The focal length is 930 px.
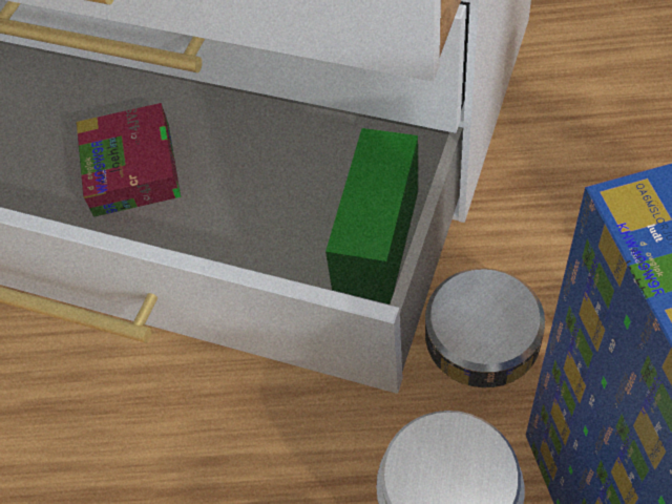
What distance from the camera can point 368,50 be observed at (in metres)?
0.515

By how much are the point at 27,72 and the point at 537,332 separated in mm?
531

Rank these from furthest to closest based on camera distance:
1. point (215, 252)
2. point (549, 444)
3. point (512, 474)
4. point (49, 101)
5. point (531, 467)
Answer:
point (49, 101) → point (215, 252) → point (531, 467) → point (549, 444) → point (512, 474)

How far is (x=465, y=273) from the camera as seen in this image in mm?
684

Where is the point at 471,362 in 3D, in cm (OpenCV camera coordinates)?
(9.4, 7.7, 64.6)

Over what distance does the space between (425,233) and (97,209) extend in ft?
0.947

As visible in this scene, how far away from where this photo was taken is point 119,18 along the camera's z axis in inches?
22.13

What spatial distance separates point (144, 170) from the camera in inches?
29.83

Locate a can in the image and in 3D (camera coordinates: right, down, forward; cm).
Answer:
[484, 328], at (10.5, 5.4, 65.9)

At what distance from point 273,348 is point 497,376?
160 mm

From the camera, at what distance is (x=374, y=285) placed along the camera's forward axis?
676 millimetres

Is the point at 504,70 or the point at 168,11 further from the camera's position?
the point at 504,70

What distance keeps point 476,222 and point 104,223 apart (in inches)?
11.99

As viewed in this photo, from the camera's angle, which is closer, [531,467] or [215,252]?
[531,467]

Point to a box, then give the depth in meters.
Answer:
(127,160), 0.765 meters

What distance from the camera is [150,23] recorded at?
55.6 centimetres

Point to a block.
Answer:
[374, 215]

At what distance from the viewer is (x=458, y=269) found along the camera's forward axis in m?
0.728

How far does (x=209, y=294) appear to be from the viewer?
63.2 centimetres

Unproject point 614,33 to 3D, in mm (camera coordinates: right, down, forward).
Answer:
(254, -200, 851)
